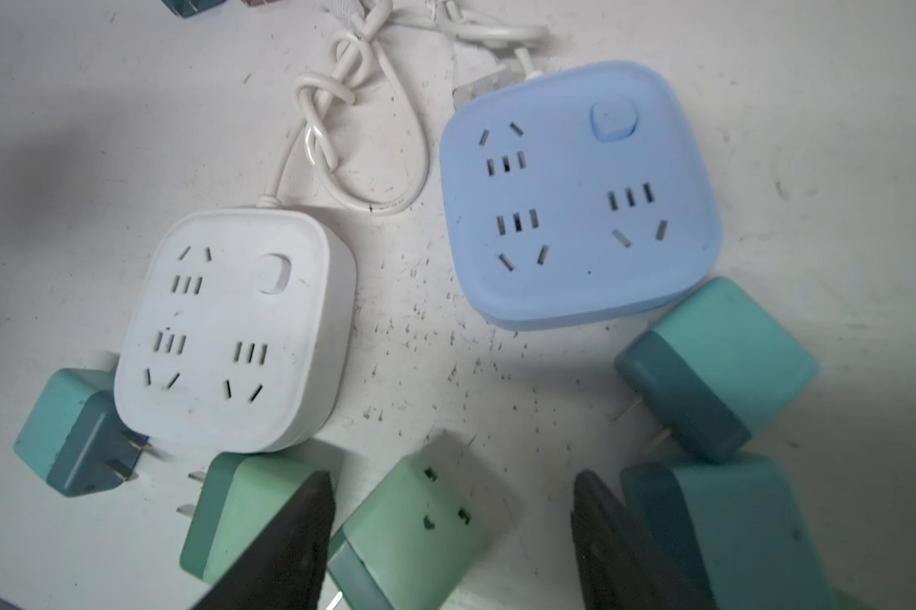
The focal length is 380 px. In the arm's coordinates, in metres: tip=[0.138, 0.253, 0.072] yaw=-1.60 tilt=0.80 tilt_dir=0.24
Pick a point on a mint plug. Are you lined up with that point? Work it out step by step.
Mint plug: at (411, 525)
Spot straight below the gripper: (490, 452)
Gap right in the picture: about -0.023 m
Gap up in the picture: about -0.019 m
Picture right, in the arm's axes = (cos(yaw), sin(yaw)) = (cos(-1.60), sin(-1.60)) = (-0.029, -1.000)
Picture up, in the arm's axes = (-sin(yaw), cos(yaw)) = (1.000, -0.029)
Move = gap right * picture right + gap up * picture up = -0.023 * (-0.029, -1.000) + (-0.019) * (1.000, -0.029) = (-0.018, 0.024) m
Goal = tip + move = (0.138, 0.253) + (-0.018, 0.024) = (0.120, 0.277) m
Distance to move = sqrt((-0.018)^2 + 0.024^2) = 0.030 m
Lined up (within 0.02 m)? 0.030 >= 0.02, so no
